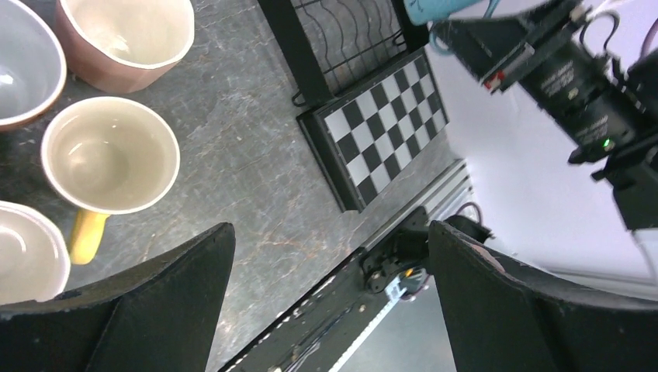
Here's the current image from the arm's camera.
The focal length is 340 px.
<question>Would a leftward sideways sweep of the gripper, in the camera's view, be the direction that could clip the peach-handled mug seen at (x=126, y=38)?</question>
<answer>yes</answer>
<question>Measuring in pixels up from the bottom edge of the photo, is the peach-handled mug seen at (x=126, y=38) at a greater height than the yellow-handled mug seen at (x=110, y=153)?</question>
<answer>yes</answer>
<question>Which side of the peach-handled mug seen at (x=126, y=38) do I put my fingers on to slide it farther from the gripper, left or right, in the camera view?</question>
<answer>right</answer>
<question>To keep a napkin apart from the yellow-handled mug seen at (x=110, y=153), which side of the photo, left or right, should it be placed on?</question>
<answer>right</answer>
